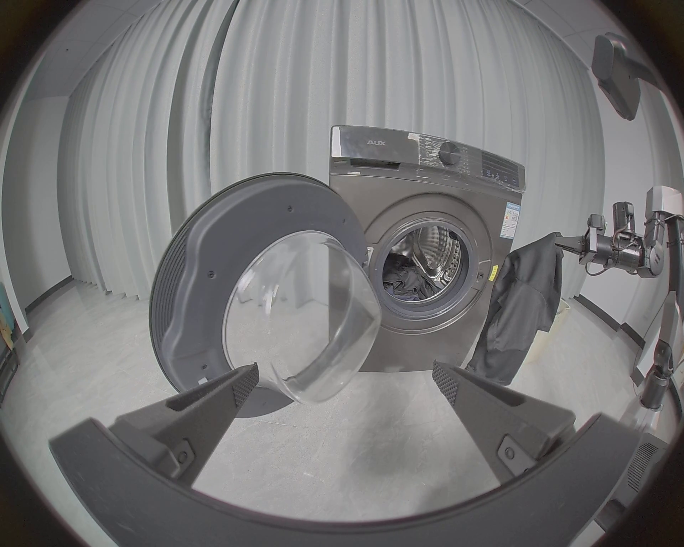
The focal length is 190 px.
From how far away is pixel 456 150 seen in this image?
36.7 centimetres

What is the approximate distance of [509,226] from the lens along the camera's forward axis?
1.458 feet

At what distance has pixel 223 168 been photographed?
31.87 inches

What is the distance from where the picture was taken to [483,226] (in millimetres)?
458

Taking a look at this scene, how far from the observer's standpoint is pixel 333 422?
51.3 cm

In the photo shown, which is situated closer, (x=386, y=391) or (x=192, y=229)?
(x=192, y=229)

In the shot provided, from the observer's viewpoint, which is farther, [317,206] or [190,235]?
[317,206]

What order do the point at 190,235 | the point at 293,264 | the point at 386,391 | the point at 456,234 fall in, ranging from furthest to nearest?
1. the point at 386,391
2. the point at 456,234
3. the point at 293,264
4. the point at 190,235

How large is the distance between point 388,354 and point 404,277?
30.9 centimetres

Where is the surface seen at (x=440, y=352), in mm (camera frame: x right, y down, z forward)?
(393, 322, 649)

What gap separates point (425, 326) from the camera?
1.964ft

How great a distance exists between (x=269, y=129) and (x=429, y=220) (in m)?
0.876

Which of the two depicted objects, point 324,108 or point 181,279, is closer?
point 181,279

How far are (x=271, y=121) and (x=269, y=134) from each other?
0.228 ft

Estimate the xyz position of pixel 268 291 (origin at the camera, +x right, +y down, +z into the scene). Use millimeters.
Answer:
(-92, 24, 222)

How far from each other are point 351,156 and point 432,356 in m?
0.744

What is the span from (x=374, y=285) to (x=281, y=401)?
15.11 inches

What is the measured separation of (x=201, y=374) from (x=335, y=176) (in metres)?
0.467

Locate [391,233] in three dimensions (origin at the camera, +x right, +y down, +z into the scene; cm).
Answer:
(13.5, -10.4, 48.6)

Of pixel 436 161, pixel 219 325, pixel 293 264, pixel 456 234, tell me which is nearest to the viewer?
pixel 219 325

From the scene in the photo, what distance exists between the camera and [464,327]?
0.598 metres

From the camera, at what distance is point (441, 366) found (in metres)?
0.089

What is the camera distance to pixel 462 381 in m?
0.069
